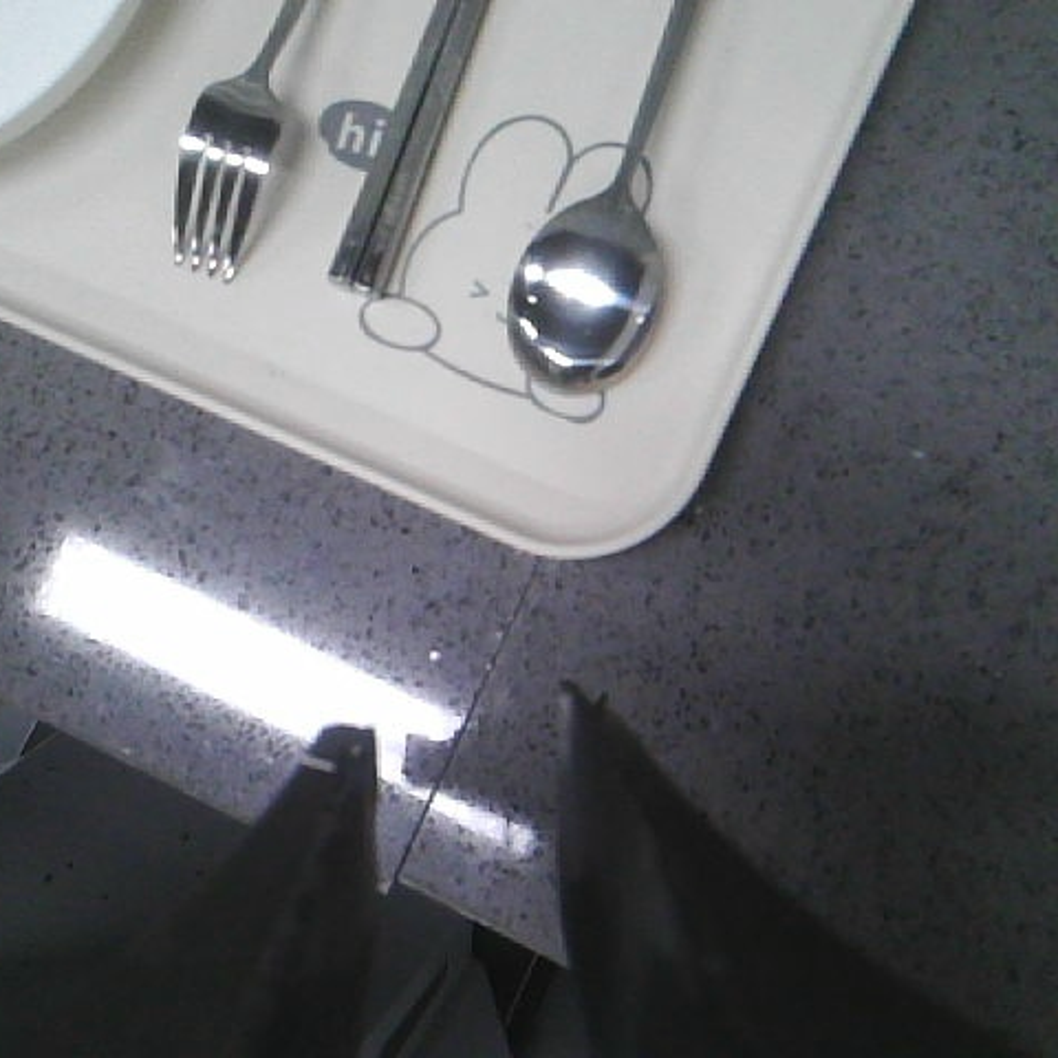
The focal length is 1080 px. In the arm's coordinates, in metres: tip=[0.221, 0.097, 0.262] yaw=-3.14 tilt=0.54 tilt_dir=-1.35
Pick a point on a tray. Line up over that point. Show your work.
Tray: pixel (404, 391)
Where the gripper would land: (557, 735)
Offset right in the picture ≈ -0.036 m
Offset up in the picture ≈ 0.087 m
Picture right, in the arm's axes = (cos(yaw), sin(yaw)) = (cos(-3.14), sin(-3.14)) = (-1.000, -0.002)
Picture up, in the arm's axes = (-sin(yaw), cos(yaw)) = (0.002, -1.000)
Move = offset right × picture right + offset up × picture up = -0.036 × (-1.000, -0.002) + 0.087 × (0.002, -1.000) = (0.036, -0.087) m
Target = tip + move = (0.221, 0.097) + (0.036, -0.087) = (0.257, 0.010) m
Distance to move = √(0.036² + (-0.087)²) = 0.094 m
Already lined up (within 0.02 m)? 0.094 ≥ 0.02, so no
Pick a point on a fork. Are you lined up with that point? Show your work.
Fork: pixel (228, 142)
Where the gripper would land: (557, 735)
Offset right in the picture ≈ -0.077 m
Offset up in the picture ≈ 0.149 m
Picture right, in the arm's axes = (cos(yaw), sin(yaw)) = (cos(-3.14), sin(-3.14)) = (-1.000, -0.002)
Picture up, in the arm's axes = (-sin(yaw), cos(yaw)) = (0.002, -1.000)
Move = offset right × picture right + offset up × picture up = -0.077 × (-1.000, -0.002) + 0.149 × (0.002, -1.000) = (0.077, -0.149) m
Target = tip + move = (0.221, 0.097) + (0.077, -0.149) = (0.298, -0.052) m
Distance to move = √(0.077² + (-0.149)²) = 0.168 m
Lined up (within 0.02 m)? 0.168 ≥ 0.02, so no
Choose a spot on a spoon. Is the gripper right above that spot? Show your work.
Spoon: pixel (585, 287)
Where the gripper would land: (557, 735)
Offset right in the picture ≈ 0.011 m
Offset up in the picture ≈ 0.107 m
Picture right, in the arm's axes = (cos(yaw), sin(yaw)) = (cos(-3.14), sin(-3.14)) = (-1.000, -0.002)
Picture up, in the arm's axes = (-sin(yaw), cos(yaw)) = (0.002, -1.000)
Move = offset right × picture right + offset up × picture up = 0.011 × (-1.000, -0.002) + 0.107 × (0.002, -1.000) = (-0.011, -0.107) m
Target = tip + move = (0.221, 0.097) + (-0.011, -0.107) = (0.210, -0.010) m
Distance to move = √((-0.011)² + (-0.107)²) = 0.108 m
Lined up (within 0.02 m)? 0.108 ≥ 0.02, so no
